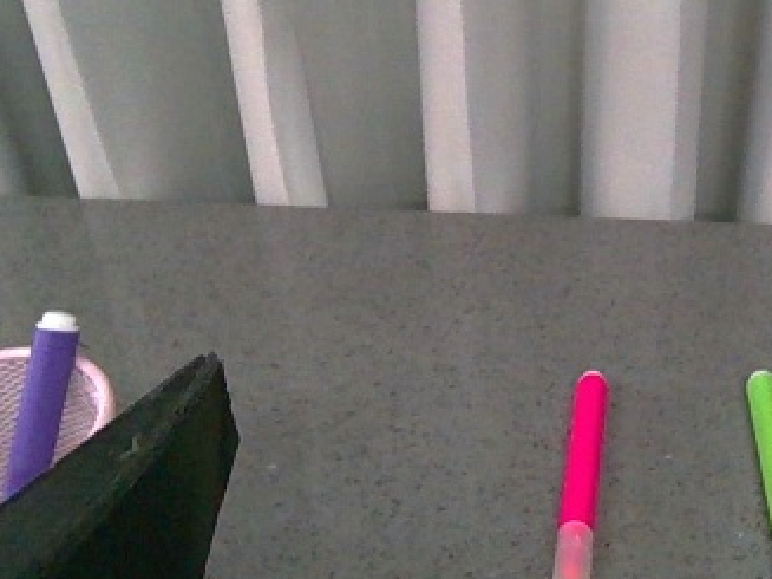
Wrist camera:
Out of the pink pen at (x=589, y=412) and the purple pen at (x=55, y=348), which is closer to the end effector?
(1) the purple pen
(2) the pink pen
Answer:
1
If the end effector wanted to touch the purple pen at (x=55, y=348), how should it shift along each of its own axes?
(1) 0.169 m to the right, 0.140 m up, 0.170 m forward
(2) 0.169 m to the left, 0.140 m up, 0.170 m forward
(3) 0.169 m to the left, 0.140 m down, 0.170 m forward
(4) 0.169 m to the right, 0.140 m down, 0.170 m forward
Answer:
3
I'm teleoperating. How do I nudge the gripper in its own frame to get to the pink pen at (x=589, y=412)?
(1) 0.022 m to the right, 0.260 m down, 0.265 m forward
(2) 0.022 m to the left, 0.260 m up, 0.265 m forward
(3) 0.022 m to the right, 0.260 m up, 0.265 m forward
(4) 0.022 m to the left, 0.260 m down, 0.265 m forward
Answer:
1
